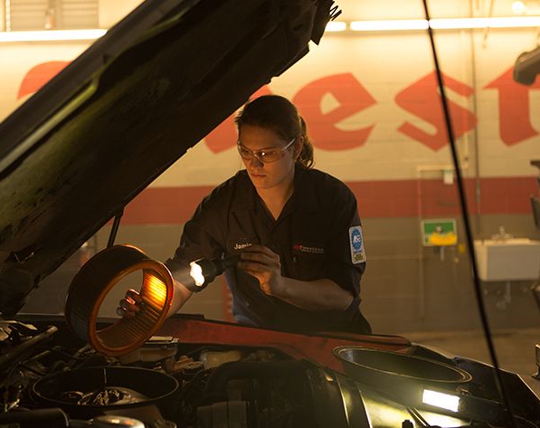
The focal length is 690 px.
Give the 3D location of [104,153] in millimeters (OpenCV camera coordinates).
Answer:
(-330, -121, 1383)

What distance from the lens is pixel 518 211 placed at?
20.5 feet

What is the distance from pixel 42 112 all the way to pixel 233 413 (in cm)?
57

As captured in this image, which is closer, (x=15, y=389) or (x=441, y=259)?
(x=15, y=389)

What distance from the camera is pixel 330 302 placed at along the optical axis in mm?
2084

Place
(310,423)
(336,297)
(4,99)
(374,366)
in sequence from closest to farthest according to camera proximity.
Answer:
1. (310,423)
2. (374,366)
3. (336,297)
4. (4,99)

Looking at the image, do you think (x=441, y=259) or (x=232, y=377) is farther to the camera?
(x=441, y=259)

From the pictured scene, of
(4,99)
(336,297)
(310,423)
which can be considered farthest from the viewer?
(4,99)

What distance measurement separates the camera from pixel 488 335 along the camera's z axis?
0.91 metres

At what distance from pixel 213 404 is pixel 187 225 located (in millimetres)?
1165

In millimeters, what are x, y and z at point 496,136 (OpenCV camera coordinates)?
(2037, -700, 6258)

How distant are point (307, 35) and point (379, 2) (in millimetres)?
4812

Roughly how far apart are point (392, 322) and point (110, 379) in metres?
5.09

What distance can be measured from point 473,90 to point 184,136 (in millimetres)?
4993

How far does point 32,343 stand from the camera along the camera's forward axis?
4.80 feet

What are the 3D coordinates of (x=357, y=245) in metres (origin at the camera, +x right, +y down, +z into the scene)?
(0.28, 0.10, 2.18)

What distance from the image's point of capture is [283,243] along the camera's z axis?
229 cm

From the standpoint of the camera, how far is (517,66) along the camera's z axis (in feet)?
16.6

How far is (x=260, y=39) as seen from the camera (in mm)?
1501

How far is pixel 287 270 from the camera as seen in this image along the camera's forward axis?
228cm

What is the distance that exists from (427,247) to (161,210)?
238 centimetres

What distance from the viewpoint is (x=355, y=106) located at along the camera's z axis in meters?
6.10

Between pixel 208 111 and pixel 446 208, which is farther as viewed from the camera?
pixel 446 208
